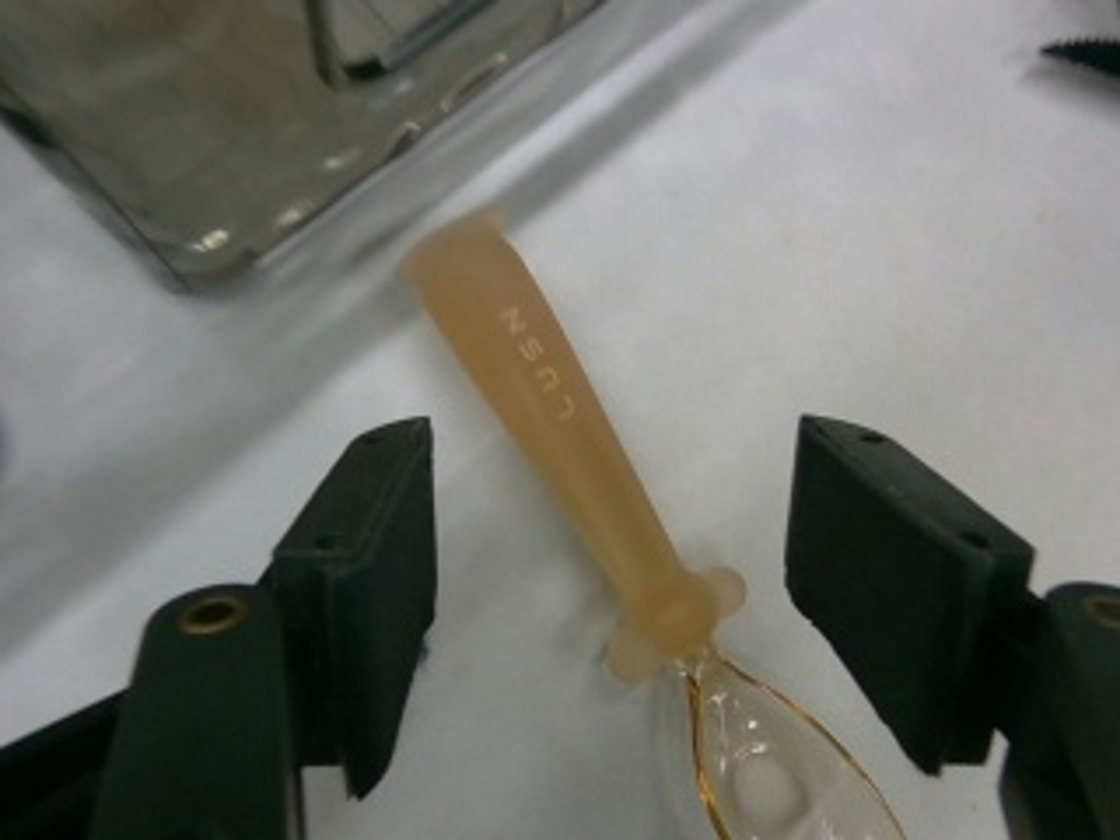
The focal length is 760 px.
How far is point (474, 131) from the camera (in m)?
0.141
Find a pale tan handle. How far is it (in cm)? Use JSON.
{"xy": [495, 316], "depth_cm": 12.2}
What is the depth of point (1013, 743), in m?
0.067
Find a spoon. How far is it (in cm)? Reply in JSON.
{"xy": [782, 782], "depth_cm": 13.0}
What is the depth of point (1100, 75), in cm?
16.4
